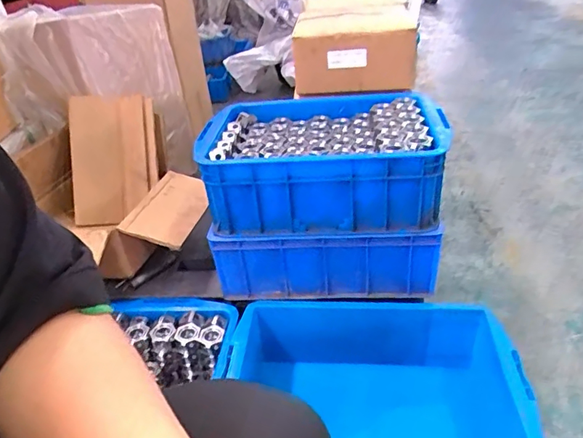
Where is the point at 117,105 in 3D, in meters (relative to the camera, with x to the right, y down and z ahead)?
(-0.410, -0.266, 1.129)

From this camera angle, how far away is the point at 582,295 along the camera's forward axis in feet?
3.530

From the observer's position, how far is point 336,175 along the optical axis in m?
0.771

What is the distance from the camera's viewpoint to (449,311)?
2.782ft

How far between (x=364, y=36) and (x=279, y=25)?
179.4cm

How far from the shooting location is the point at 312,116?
3.274 ft

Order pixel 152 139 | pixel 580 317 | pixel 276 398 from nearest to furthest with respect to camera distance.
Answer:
pixel 276 398 → pixel 580 317 → pixel 152 139

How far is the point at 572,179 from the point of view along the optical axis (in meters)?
1.548

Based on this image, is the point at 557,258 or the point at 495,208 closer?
the point at 557,258

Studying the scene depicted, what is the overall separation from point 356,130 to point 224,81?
6.610 feet

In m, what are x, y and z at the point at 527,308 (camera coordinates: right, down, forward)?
(0.522, 0.198, 1.060)

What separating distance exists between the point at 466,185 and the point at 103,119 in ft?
3.726

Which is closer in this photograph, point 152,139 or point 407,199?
point 407,199

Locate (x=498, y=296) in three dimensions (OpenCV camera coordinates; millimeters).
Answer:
(481, 179, 1113)

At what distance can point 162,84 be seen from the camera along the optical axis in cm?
135.1

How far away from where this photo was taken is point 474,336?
86.1 centimetres

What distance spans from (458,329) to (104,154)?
87.5 cm

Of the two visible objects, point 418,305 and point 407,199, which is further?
point 418,305

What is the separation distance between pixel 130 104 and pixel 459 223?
918 millimetres

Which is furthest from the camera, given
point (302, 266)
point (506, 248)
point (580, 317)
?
point (506, 248)

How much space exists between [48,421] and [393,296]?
0.732 meters

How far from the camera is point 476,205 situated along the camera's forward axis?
4.676 feet

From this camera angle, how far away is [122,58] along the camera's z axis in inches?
48.58
